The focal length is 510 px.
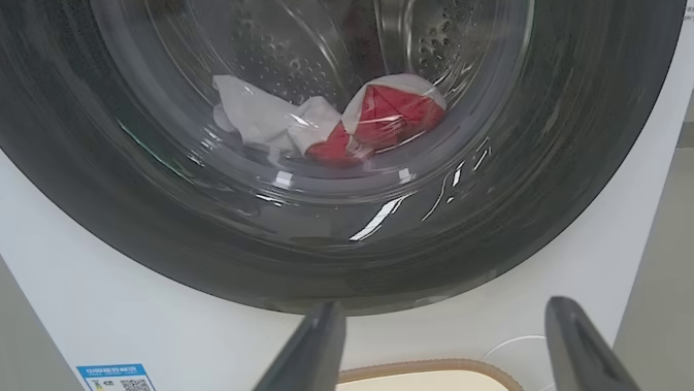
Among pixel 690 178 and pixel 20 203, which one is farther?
pixel 690 178

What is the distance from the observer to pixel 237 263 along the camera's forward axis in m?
0.437

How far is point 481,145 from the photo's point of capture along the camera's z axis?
40.6cm

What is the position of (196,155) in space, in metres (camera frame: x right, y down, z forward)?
(-0.120, -0.031, 0.443)

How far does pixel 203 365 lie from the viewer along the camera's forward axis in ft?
1.836

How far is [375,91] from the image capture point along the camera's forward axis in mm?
477

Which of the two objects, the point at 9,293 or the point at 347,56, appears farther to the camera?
the point at 9,293

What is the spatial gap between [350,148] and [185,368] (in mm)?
295

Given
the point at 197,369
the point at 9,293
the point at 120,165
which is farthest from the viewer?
the point at 9,293

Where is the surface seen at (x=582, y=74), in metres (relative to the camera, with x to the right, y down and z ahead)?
(0.159, -0.084, 0.332)

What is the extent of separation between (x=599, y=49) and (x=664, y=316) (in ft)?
1.811

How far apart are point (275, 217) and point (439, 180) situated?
0.455ft

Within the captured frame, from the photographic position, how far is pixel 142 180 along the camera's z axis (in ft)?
1.353

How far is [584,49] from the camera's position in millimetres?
325

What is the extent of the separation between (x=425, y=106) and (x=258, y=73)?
0.152 m

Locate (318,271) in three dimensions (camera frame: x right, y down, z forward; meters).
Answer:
(-0.024, 0.065, 0.438)

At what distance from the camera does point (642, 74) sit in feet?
1.048

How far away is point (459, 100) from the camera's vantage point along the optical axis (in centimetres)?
44.3

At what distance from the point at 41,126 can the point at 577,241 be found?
435 millimetres

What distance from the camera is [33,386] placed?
0.740 meters

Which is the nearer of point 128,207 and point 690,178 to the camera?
point 128,207

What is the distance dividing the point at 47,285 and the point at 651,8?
1.769 feet

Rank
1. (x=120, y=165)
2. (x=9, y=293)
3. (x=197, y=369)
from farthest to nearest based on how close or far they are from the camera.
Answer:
(x=9, y=293) > (x=197, y=369) > (x=120, y=165)
